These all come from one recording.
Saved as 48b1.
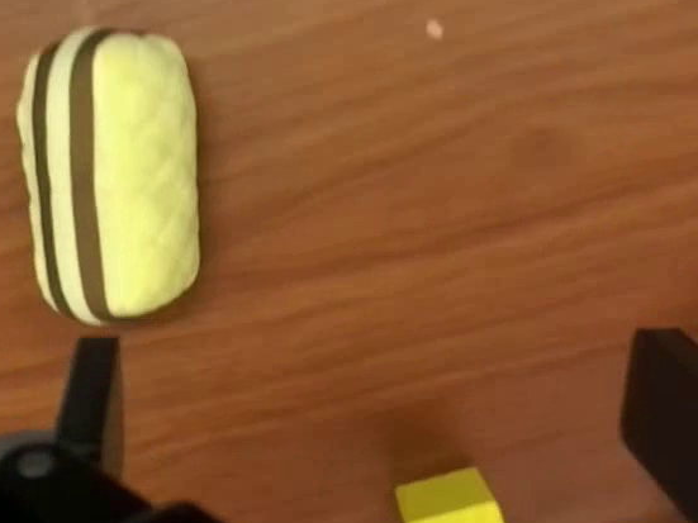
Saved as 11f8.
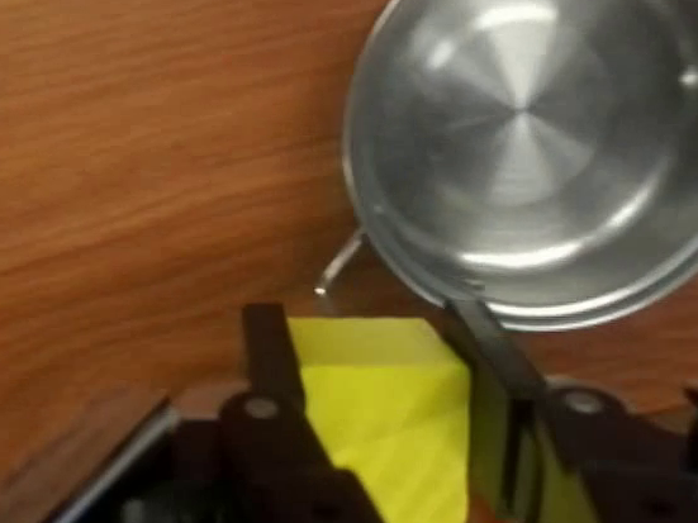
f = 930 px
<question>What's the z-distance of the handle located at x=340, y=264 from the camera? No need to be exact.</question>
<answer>Around 0.26 meters</answer>
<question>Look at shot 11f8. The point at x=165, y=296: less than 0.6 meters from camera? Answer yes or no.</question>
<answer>Yes</answer>
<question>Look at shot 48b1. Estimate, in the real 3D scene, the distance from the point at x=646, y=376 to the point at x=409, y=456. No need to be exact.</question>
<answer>Around 0.18 meters</answer>
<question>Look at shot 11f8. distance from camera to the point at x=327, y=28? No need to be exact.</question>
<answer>Around 0.24 meters</answer>
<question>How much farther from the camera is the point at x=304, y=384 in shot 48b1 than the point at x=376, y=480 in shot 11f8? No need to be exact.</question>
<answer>0.17 meters</answer>
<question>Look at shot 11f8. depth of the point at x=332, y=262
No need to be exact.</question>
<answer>Around 0.26 meters</answer>
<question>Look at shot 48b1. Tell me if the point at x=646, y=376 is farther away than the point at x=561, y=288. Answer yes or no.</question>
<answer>No</answer>
